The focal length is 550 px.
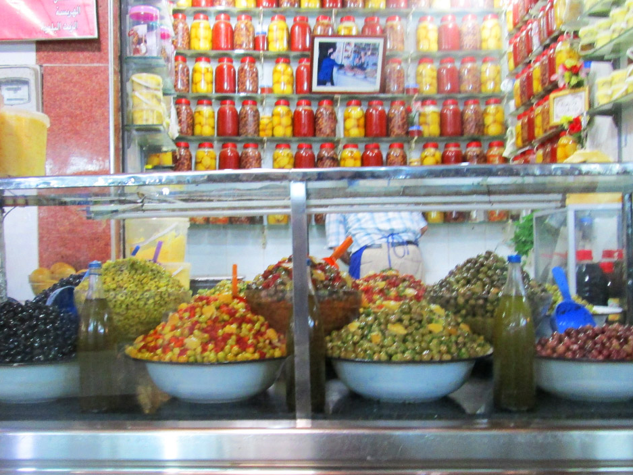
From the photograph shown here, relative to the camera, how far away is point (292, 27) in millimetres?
4542

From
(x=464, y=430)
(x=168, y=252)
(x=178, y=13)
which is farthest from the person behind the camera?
(x=178, y=13)

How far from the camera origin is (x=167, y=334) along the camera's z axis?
47.0 inches

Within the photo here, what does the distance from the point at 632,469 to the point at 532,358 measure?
0.26 metres

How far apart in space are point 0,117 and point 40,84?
1.55 m

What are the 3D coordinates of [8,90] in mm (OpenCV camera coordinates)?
(-1537, -731, 2662)

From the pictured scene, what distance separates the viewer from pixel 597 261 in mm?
2663

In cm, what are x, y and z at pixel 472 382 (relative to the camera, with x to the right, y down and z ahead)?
(38, 36, 137)

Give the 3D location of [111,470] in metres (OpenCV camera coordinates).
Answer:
(-0.40, 0.46, 1.06)

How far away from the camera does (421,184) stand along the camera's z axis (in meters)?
1.22

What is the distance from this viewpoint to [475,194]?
142 centimetres

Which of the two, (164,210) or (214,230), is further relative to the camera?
(214,230)

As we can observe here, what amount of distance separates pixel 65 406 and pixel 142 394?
0.17 metres

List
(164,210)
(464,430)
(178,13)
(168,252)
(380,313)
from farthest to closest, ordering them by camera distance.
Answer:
(178,13), (168,252), (164,210), (380,313), (464,430)

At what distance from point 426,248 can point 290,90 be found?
69.9 inches

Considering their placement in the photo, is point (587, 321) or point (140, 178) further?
point (587, 321)

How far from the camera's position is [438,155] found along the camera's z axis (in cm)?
459

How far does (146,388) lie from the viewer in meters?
1.26

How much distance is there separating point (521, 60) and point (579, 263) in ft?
7.10

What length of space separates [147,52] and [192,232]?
1952 millimetres

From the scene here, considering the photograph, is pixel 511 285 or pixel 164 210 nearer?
pixel 511 285

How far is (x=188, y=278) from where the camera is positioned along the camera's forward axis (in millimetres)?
1990

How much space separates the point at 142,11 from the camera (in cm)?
289
